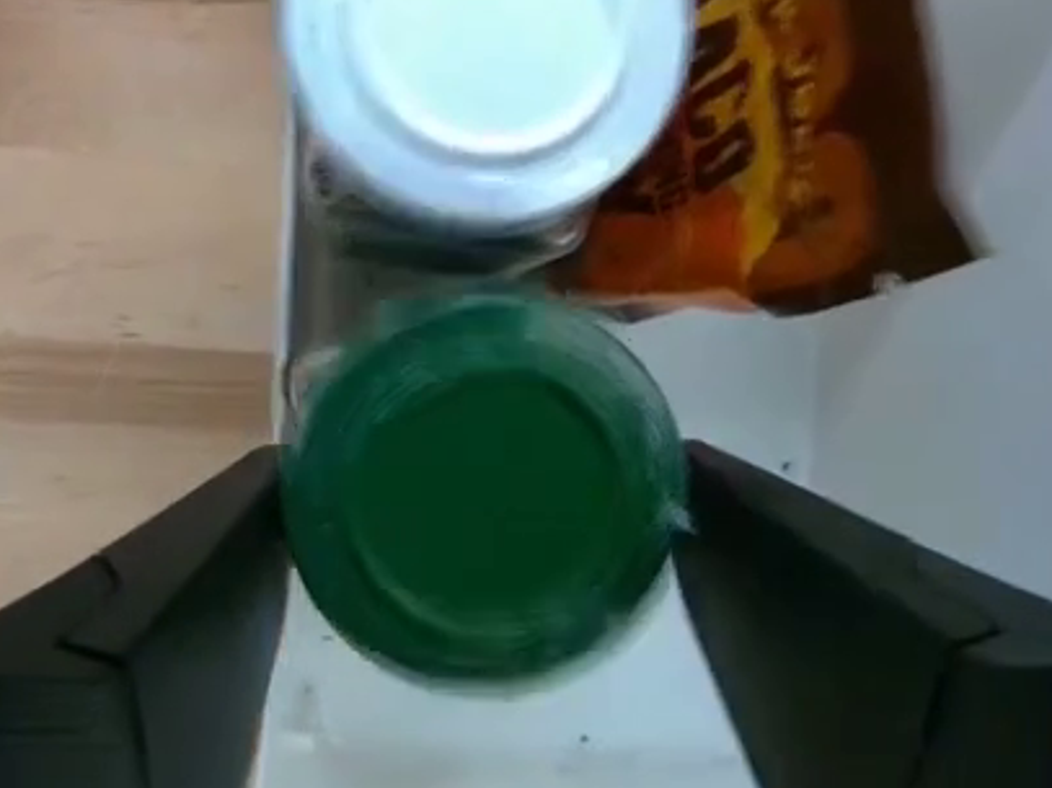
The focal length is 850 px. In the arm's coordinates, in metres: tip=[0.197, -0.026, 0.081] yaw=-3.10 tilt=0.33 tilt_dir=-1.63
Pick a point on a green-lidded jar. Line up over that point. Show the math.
Green-lidded jar: at (482, 487)
Going straight down, the gripper lands at: (500, 491)
Error right in the image ~ -0.005 m
Error up in the image ~ 0.004 m
Image right, in the arm's axes = (cos(yaw), sin(yaw)) = (cos(-3.10), sin(-3.10)) = (-0.999, -0.042)
Image up, in the arm's axes = (-sin(yaw), cos(yaw)) = (0.042, -0.999)
Move = error right * image right + error up * image up = -0.005 * (-0.999, -0.042) + 0.004 * (0.042, -0.999) = (0.005, -0.004) m
Goal = tip + move = (0.197, -0.026) + (0.005, -0.004) = (0.202, -0.030) m
Distance to move = sqrt(0.005**2 + (-0.004)**2) = 0.006 m
Lined up to begin with (within 0.02 m)? 0.006 < 0.02, so yes
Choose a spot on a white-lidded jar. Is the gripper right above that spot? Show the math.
White-lidded jar: at (482, 29)
Going straight down, the gripper lands at: (500, 491)
Error right in the image ~ -0.005 m
Error up in the image ~ 0.053 m
Image right, in the arm's axes = (cos(yaw), sin(yaw)) = (cos(-3.10), sin(-3.10)) = (-0.999, -0.042)
Image up, in the arm's axes = (-sin(yaw), cos(yaw)) = (0.042, -0.999)
Move = error right * image right + error up * image up = -0.005 * (-0.999, -0.042) + 0.053 * (0.042, -0.999) = (0.007, -0.053) m
Goal = tip + move = (0.197, -0.026) + (0.007, -0.053) = (0.204, -0.079) m
Distance to move = sqrt(0.007**2 + (-0.053)**2) = 0.053 m
Lined up (within 0.02 m)? 0.053 >= 0.02, so no
